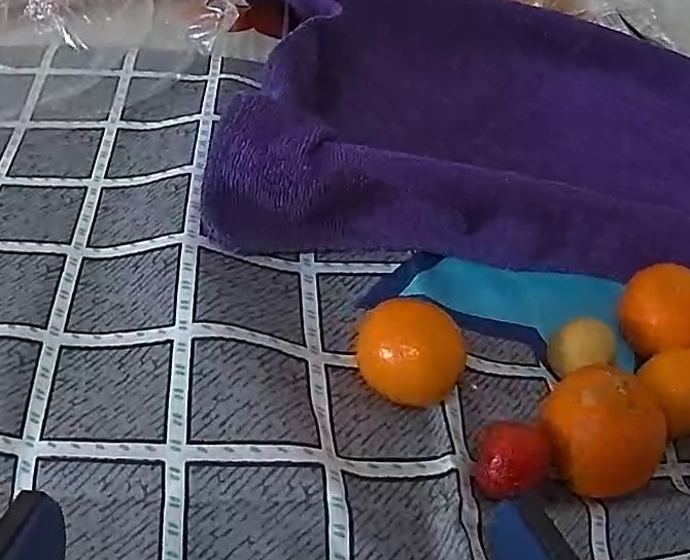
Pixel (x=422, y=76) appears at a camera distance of 33.1 centimeters.
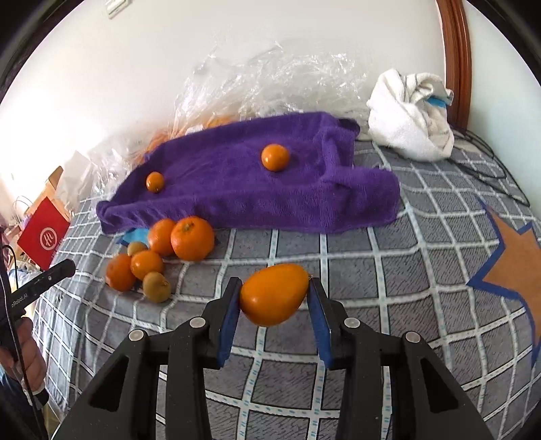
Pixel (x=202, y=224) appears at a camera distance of 17.8 centimeters.
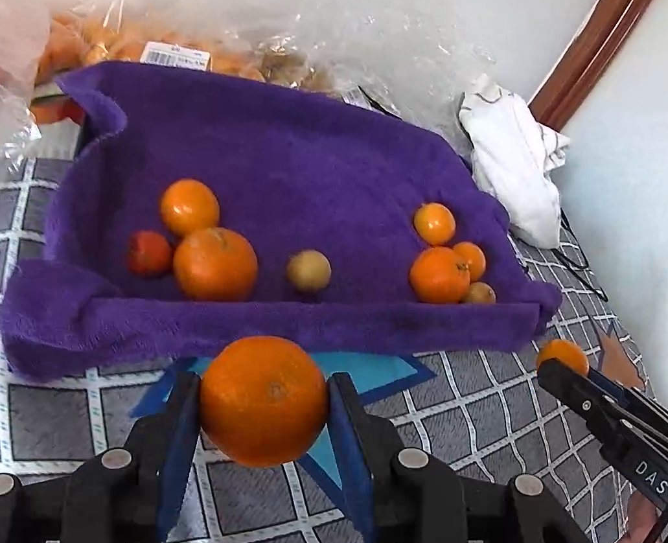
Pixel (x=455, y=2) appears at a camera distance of 43.0 centimeters.
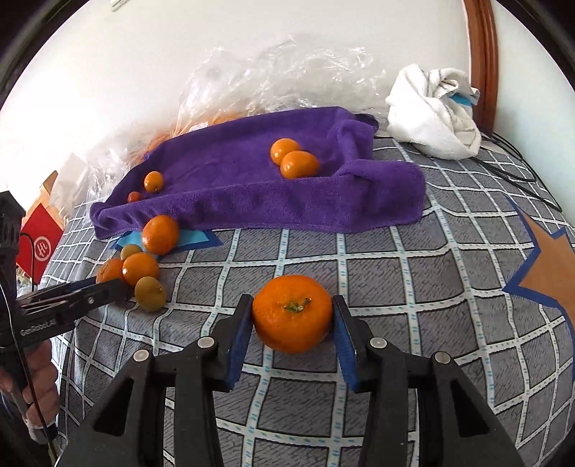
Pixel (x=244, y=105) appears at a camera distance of 36.9 centimeters.
